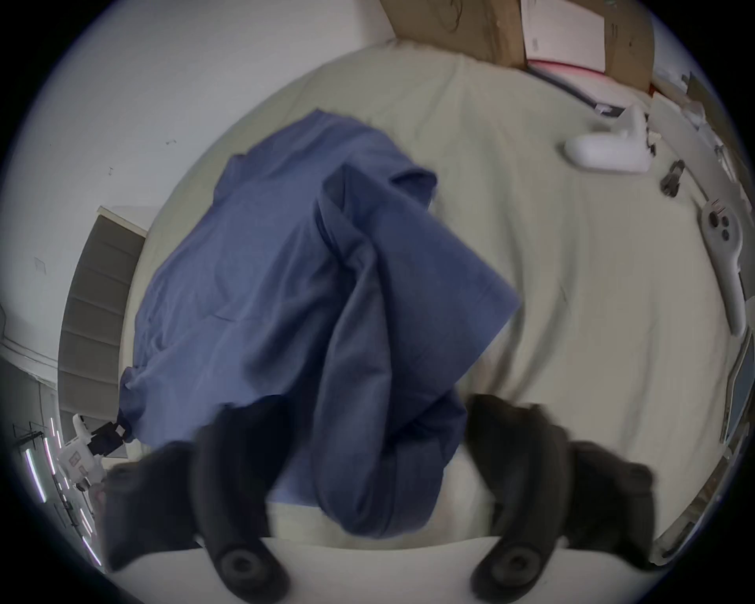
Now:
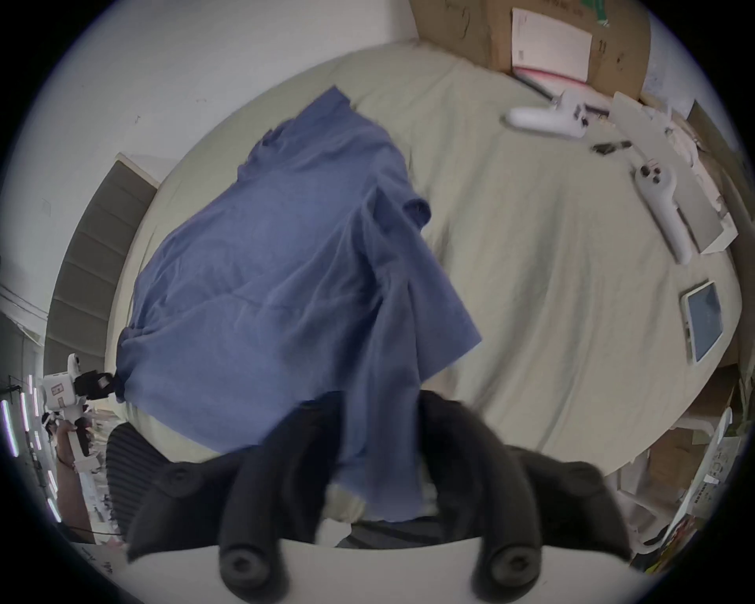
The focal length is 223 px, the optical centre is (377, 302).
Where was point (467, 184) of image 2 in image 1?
[549, 311]
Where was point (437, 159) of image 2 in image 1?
[492, 249]
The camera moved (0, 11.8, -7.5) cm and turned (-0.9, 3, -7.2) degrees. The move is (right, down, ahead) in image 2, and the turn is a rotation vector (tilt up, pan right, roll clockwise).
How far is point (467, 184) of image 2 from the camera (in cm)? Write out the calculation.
Same point in image 1: (549, 311)
Lens distortion: too large to triangulate
Depth by eye ≈ 16.9 cm
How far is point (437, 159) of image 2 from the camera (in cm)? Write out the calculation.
Same point in image 1: (492, 249)
Lens distortion: too large to triangulate
Depth by eye ≈ 18.5 cm
